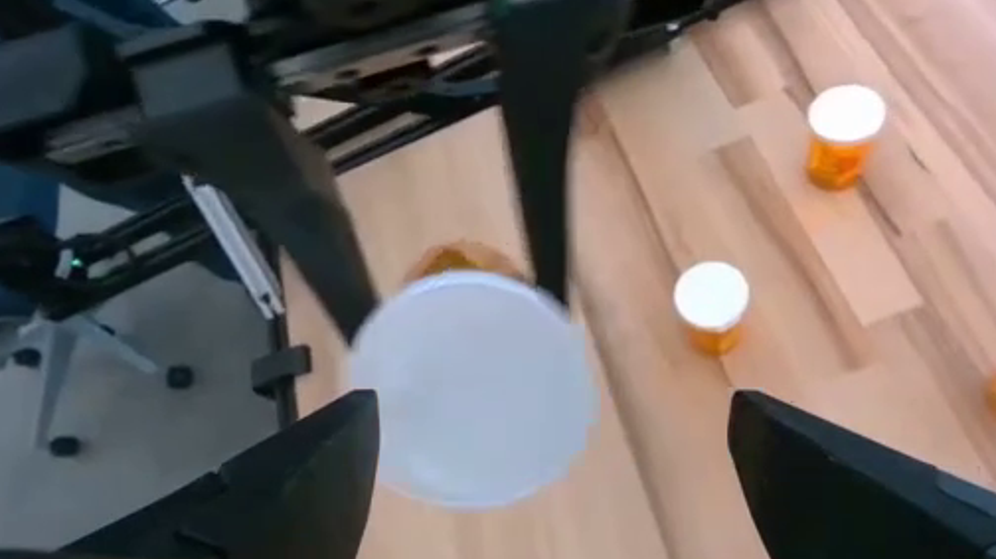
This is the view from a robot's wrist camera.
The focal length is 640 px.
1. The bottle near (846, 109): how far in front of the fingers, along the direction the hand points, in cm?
34.1 cm or so.
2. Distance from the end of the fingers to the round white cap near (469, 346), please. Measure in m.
That's about 0.021 m.
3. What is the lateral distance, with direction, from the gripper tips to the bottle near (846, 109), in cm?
My estimate is 21.5 cm to the right.
